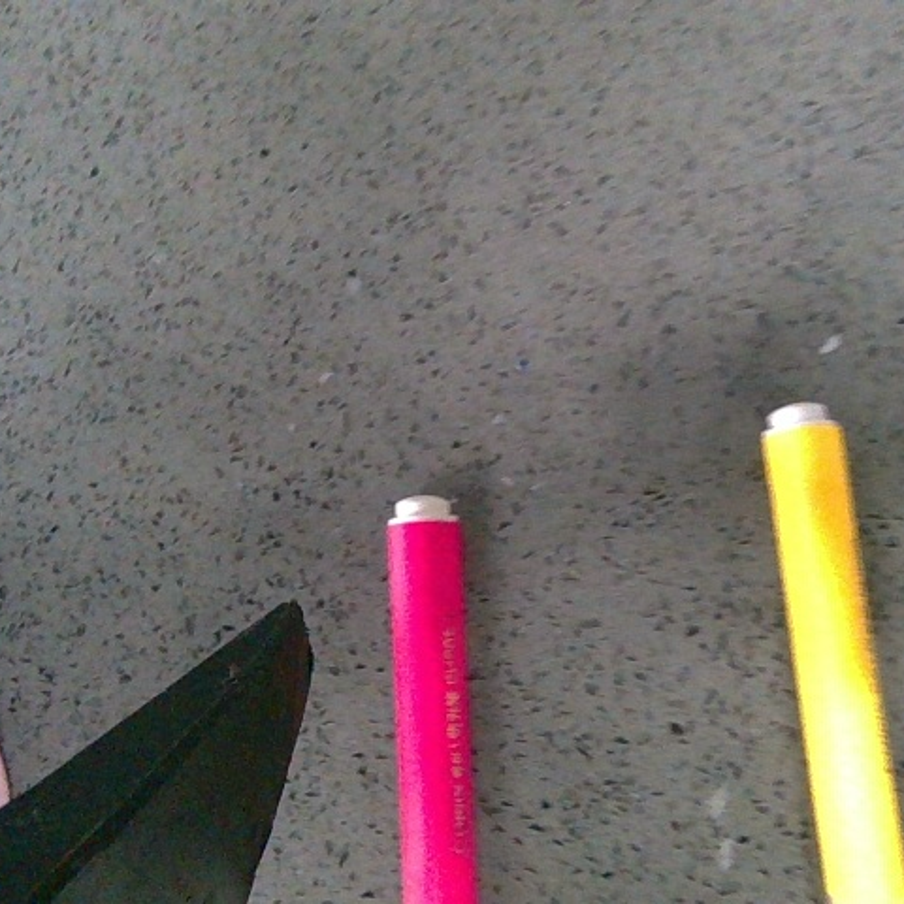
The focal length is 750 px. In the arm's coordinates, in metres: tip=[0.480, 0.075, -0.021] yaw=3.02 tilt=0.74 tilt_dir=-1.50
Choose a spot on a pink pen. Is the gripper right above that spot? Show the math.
Pink pen: at (424, 528)
Spot straight below the gripper: (628, 624)
Gap right in the picture ≈ -0.042 m
Gap up in the picture ≈ 0.019 m
Picture right, in the arm's axes = (cos(yaw), sin(yaw)) = (cos(3.02), sin(3.02)) = (-0.993, 0.121)
Picture up, in the arm's axes = (-sin(yaw), cos(yaw)) = (-0.121, -0.993)
Move = gap right · picture right + gap up · picture up = -0.042 · (-0.993, 0.121) + 0.019 · (-0.121, -0.993) = (0.039, -0.024) m
New position = tip + move = (0.480, 0.075) + (0.039, -0.024) = (0.519, 0.051) m
Length of the move = √(0.039² + (-0.024)²) = 0.046 m
Lined up (within 0.02 m)? 0.046 ≥ 0.02, so no
